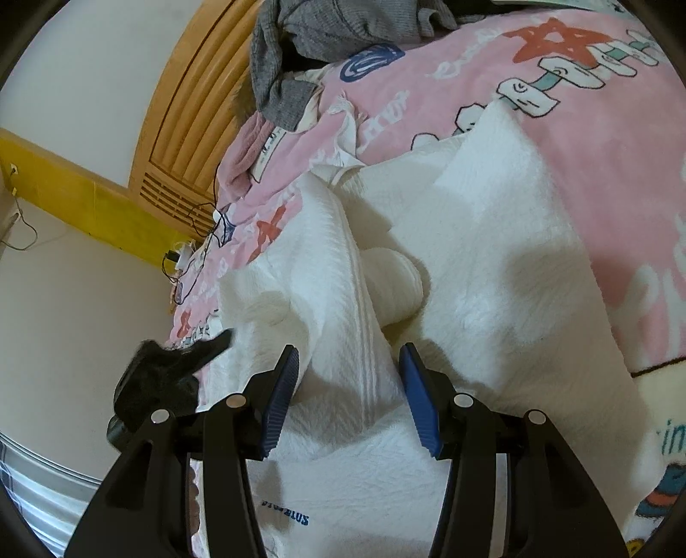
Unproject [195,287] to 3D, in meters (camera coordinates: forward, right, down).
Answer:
(0.793, -0.505, 0.010)

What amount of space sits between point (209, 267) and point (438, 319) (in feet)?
2.443

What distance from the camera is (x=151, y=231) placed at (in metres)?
1.213

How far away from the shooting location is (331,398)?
111 millimetres

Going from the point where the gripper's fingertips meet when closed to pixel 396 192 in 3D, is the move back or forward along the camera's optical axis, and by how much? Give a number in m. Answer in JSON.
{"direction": "forward", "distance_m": 0.064}

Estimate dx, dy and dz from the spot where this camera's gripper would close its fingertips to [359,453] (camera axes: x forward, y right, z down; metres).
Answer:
(0.008, 0.008, 0.067)

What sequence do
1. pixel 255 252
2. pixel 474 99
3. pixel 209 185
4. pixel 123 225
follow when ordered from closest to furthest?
pixel 474 99 < pixel 255 252 < pixel 209 185 < pixel 123 225

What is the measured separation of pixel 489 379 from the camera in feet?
0.340

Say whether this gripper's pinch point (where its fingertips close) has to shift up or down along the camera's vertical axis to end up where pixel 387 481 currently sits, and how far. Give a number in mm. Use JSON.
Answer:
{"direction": "down", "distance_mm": 78}

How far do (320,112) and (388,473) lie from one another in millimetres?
481

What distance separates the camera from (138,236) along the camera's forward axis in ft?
4.008

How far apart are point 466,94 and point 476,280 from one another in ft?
0.665

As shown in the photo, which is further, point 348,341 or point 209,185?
point 209,185

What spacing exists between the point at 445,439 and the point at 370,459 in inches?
3.56

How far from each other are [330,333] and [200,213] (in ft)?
3.887

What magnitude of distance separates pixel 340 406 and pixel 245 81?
70.4cm

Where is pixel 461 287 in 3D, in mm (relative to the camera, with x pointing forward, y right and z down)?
(127, 60, 1)

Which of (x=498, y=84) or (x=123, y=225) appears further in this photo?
(x=123, y=225)

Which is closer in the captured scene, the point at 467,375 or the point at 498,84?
the point at 467,375

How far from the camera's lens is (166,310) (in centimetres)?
148.4

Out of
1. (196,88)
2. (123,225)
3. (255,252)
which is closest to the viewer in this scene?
(255,252)

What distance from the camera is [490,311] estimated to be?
0.110 meters

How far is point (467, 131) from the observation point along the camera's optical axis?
17.4 cm

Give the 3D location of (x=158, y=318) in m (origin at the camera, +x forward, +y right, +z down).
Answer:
(1.425, -1.236, 0.224)

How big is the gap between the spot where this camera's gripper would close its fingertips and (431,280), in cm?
6.4

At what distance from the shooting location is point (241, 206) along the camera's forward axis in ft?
1.885

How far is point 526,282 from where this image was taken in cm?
10.1
